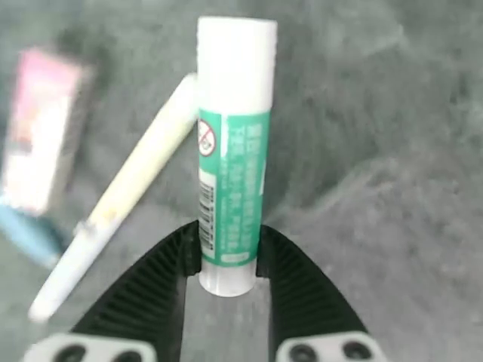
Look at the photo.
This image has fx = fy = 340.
Question: Could you tell me the width of the green label? In centimeters, please.
Answer: 2.0 cm.

Question: Kindly provide the distance between the pink eraser @ (41, 129) and the green label @ (232, 143). In centimeters, please.
Answer: 6.8 cm.

